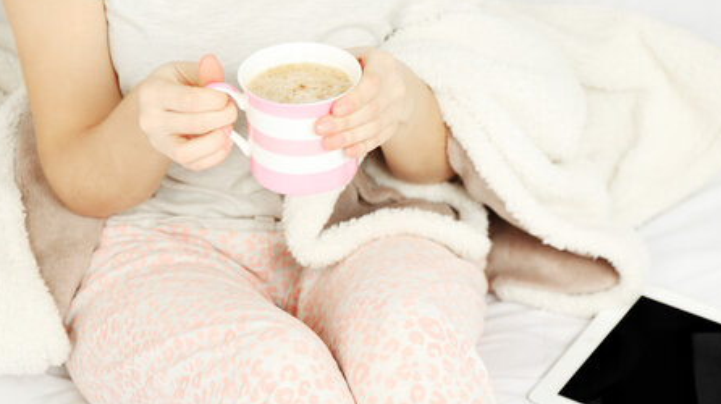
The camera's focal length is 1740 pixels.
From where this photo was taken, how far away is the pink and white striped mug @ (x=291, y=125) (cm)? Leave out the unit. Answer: 122.5
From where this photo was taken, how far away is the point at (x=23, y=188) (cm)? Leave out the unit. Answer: 145.9
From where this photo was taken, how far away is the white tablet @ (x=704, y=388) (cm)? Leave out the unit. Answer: 145.4
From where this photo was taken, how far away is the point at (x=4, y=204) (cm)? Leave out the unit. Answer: 144.1
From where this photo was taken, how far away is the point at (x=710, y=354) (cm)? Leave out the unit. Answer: 149.0
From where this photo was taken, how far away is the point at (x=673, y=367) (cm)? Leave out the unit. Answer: 147.7
